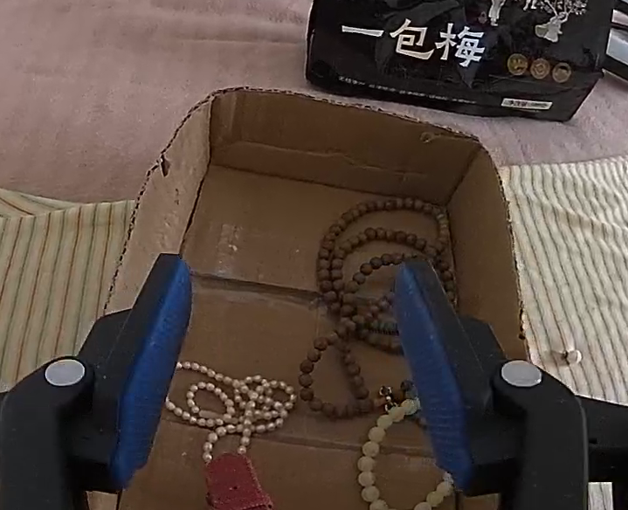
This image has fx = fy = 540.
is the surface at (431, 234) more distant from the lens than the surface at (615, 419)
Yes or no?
Yes.

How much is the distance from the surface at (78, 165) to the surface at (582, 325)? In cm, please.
33.1

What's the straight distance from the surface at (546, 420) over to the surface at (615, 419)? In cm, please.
1.6

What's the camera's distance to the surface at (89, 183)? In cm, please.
30.7

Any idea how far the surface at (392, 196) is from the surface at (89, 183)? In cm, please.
18.7

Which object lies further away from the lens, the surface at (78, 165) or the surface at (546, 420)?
surface at (78, 165)

